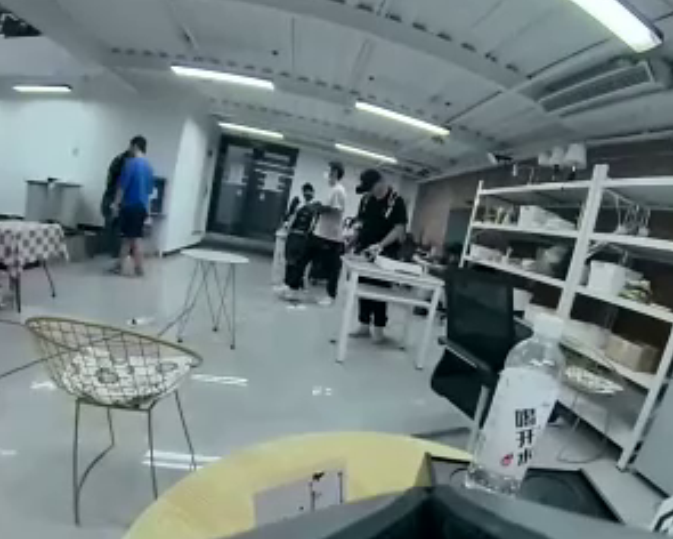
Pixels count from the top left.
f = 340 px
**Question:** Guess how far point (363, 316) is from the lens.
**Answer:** 3643 mm

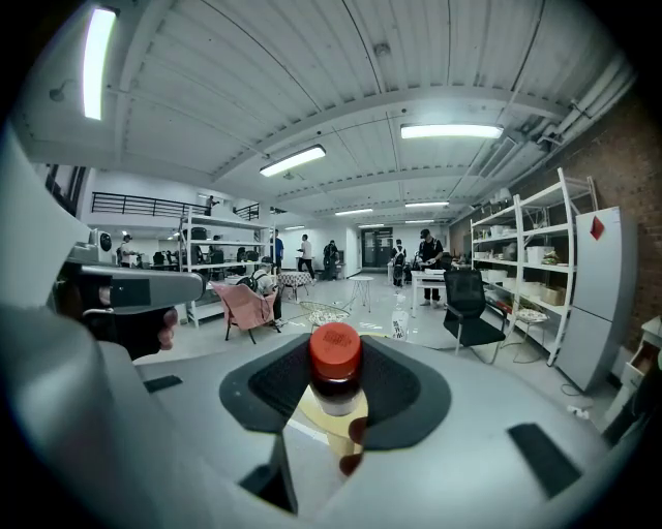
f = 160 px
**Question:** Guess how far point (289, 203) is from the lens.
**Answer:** 4790 mm

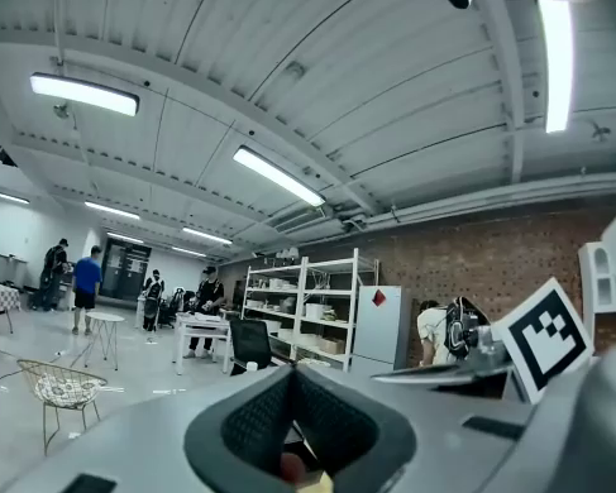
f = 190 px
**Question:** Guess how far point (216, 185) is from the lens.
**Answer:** 2880 mm

